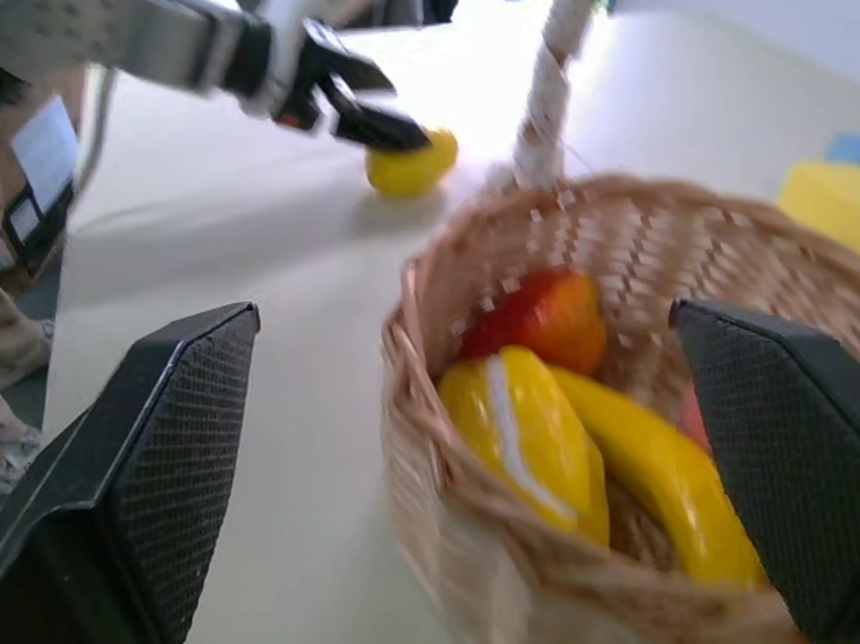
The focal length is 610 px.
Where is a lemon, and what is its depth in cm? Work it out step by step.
Location: (399, 174)
Opposite edges: (370, 182), (457, 150)
Apparent size = √((457 − 370)² + (182 − 150)²) = 93 px
Actual size ≈ 6.6 cm
Depth = focal length × actual size / apparent size = 610 × 6.6 / 93 = 43.3 cm
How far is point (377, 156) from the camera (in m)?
0.406
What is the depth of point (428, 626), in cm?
22.0
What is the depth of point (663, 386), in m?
0.294
